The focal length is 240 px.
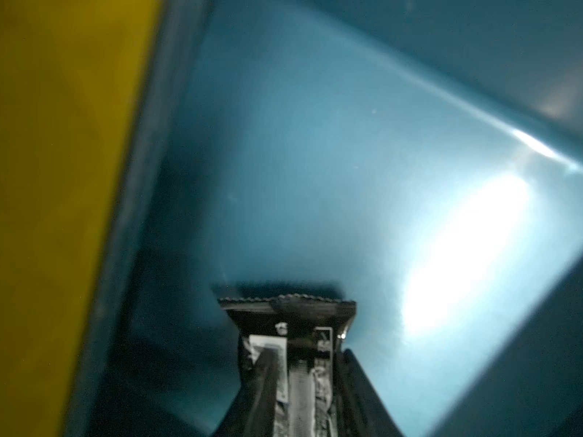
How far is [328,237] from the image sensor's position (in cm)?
9.5

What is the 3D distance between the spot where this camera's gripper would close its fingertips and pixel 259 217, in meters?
0.055

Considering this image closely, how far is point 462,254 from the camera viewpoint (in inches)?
3.36

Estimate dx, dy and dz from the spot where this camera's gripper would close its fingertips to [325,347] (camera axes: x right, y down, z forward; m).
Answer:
(0.007, -0.007, -0.006)

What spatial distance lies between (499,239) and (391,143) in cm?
5.0

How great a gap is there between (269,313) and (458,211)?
3.08 inches

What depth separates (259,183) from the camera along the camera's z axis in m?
0.098

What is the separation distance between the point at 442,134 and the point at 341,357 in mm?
80

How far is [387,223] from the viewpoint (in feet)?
0.293

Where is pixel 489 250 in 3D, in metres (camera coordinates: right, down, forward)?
(0.071, 0.011, 0.083)

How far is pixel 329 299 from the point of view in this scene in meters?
0.098

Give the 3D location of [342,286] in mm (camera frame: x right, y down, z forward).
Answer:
(21, 26, 98)

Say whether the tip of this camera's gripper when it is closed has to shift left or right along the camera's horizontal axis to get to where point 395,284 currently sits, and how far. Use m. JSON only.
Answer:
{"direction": "right", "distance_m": 0.036}

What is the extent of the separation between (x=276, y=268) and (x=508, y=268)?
0.087 m

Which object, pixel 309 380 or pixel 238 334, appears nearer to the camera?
pixel 309 380

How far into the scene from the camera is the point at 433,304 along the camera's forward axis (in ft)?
0.299

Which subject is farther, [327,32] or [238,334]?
[238,334]

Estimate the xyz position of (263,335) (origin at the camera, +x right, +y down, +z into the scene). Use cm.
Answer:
(-1.0, 4.3, 9.5)

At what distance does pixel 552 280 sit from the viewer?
0.261 feet

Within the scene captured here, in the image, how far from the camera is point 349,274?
0.096m

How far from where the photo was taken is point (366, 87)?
82 millimetres

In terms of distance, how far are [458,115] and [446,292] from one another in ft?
0.195
